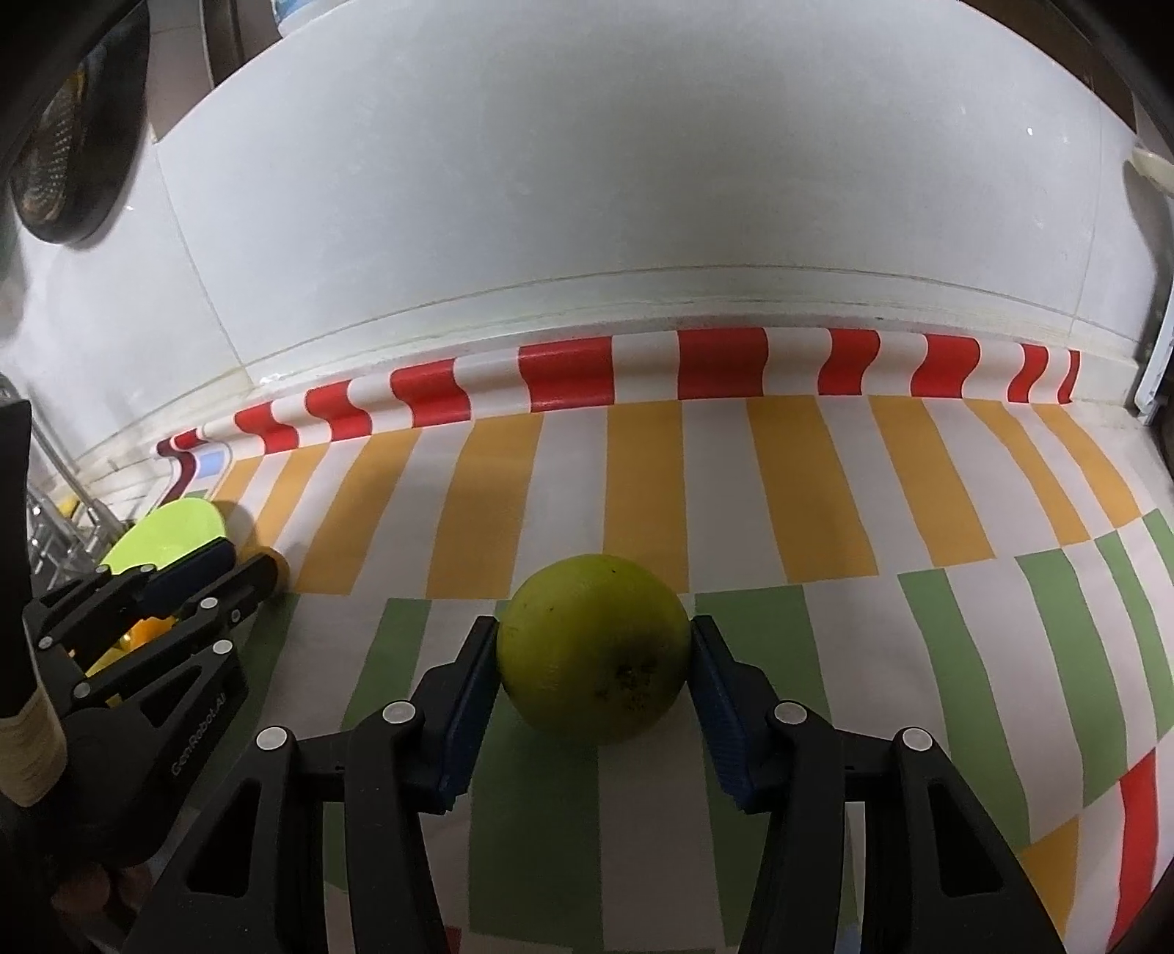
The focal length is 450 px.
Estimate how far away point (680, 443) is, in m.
0.20
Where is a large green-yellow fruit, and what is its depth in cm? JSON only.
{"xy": [595, 676], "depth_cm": 9.3}
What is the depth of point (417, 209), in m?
0.17
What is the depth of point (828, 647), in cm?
12.8
